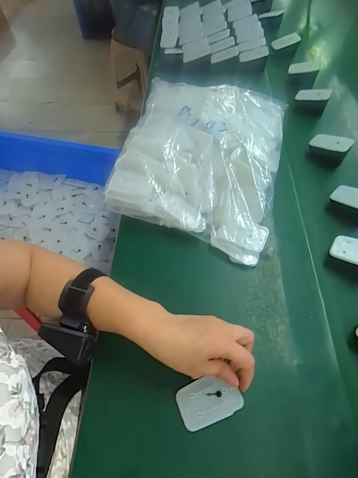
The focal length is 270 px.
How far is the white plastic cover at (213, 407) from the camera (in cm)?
30.5
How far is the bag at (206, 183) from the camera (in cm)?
46.2
